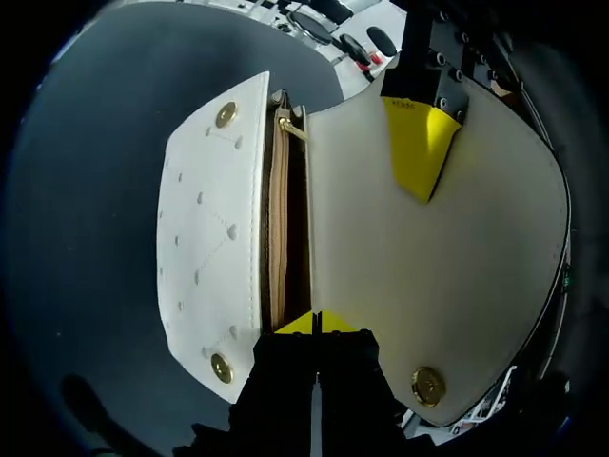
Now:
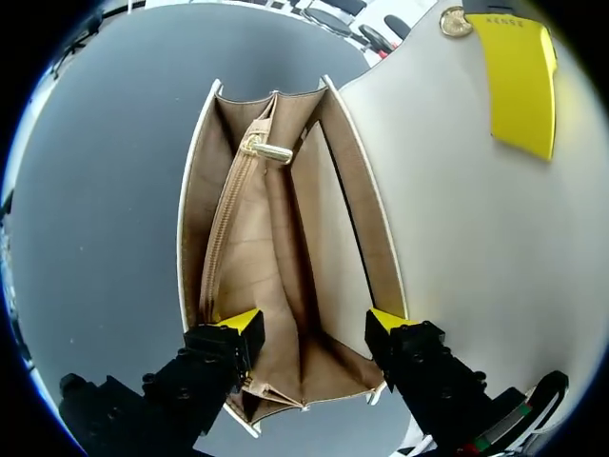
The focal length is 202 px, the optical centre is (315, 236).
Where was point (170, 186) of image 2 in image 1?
[149, 196]
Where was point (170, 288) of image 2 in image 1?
[149, 285]
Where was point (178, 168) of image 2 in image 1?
[156, 181]
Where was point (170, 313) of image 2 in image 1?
[148, 306]
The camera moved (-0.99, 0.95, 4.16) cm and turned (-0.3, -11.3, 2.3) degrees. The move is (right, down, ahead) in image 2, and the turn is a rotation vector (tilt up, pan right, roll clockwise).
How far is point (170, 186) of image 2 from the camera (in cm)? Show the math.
In image 1: (149, 196)
Lens distortion: too large to triangulate
Depth ≈ 14.5 cm
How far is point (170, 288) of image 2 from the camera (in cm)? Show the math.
In image 1: (149, 285)
Lens distortion: too large to triangulate
Depth ≈ 13.7 cm
